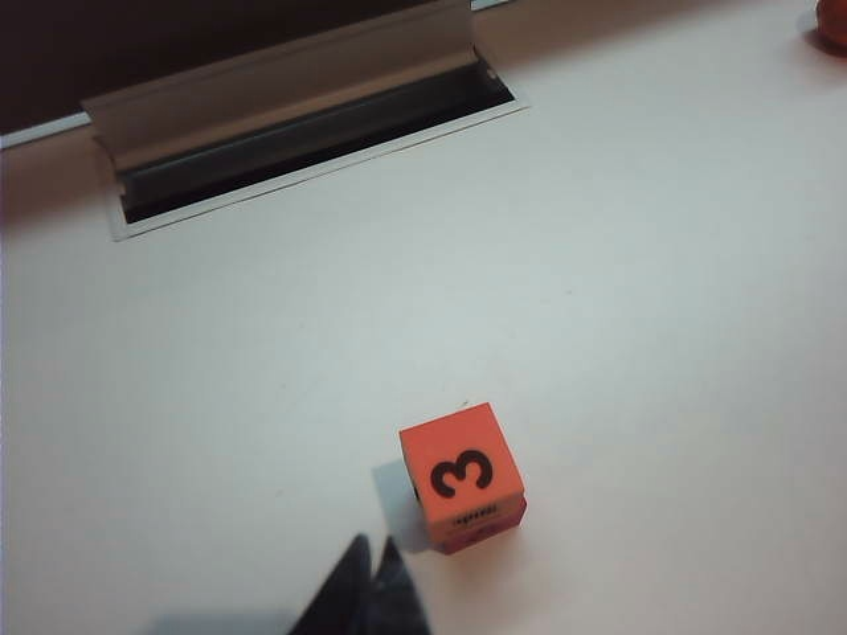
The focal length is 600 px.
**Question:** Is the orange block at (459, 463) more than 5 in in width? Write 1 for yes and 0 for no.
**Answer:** 0

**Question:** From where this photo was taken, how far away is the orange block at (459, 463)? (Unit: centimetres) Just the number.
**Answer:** 30.4

